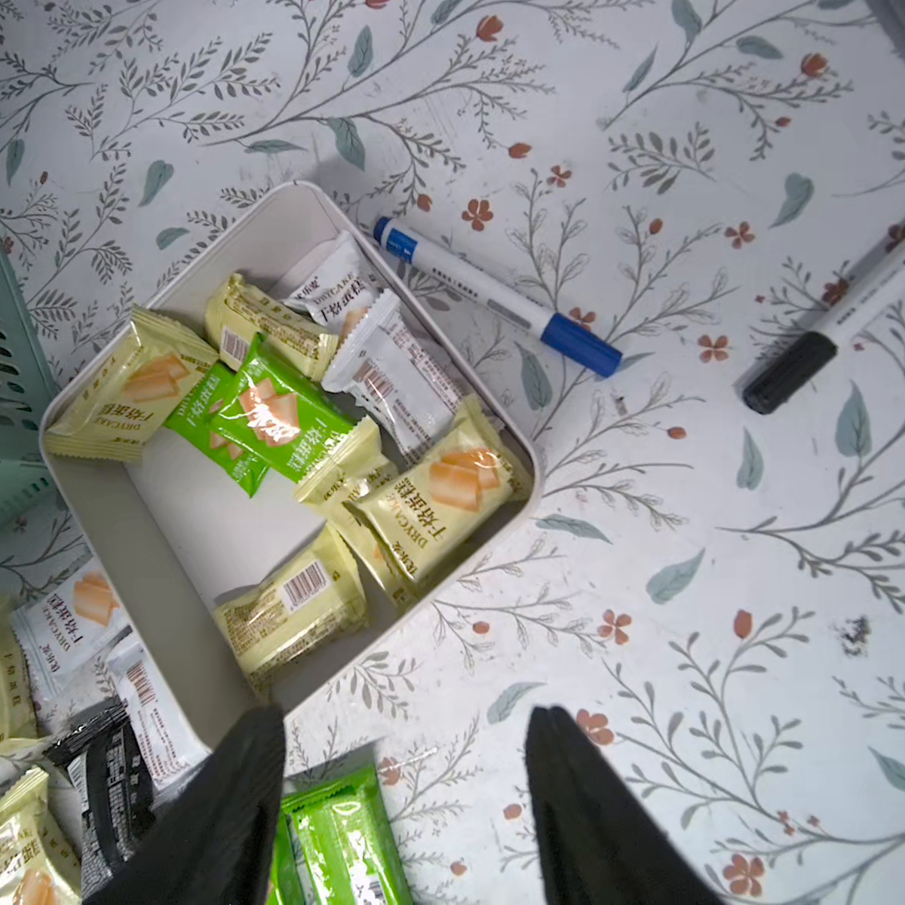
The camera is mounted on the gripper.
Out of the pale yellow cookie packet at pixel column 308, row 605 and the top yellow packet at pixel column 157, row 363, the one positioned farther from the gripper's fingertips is the top yellow packet.
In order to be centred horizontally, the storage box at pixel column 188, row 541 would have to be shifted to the right.
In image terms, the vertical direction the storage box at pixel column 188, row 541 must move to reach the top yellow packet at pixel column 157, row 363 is up.
